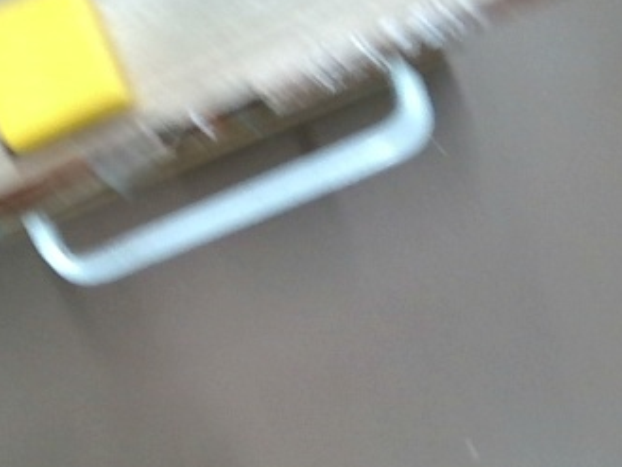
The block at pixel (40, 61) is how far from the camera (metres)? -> 0.259 metres.
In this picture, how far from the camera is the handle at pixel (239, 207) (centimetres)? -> 28.7 centimetres.
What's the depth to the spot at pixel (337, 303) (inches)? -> 17.8 inches.
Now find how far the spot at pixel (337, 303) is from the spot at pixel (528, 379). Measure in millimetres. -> 128 millimetres.
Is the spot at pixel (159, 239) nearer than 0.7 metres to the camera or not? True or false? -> True.
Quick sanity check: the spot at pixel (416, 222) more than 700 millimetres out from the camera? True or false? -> False.
